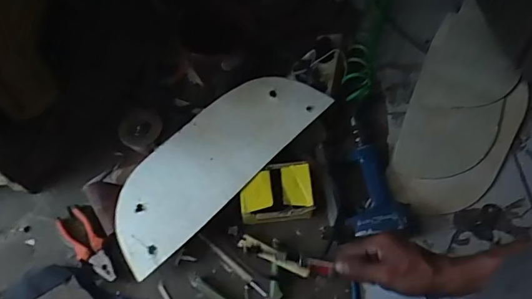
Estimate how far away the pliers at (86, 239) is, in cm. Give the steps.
Opposite edges: (69, 206), (109, 281)
Actual size across the view ≈ 14.1 cm
Size in pixels = √((109 - 69)² + (281 - 206)²) = 85 px
Focal length ≈ 450 px
Distance from the camera = focal length · actual size / size in pixels = 450 · 14.1 / 85 = 74.6 cm
